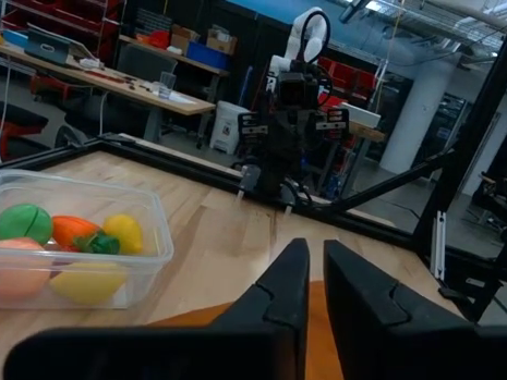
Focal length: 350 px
Tell me whether the jaws would still fall short of the green fruit at column 24, row 221 once pushed 13 centimeters along their axis. Return a boolean. true
Sideways distance, fingertips to the green fruit at column 24, row 221? left: 26.9 centimeters
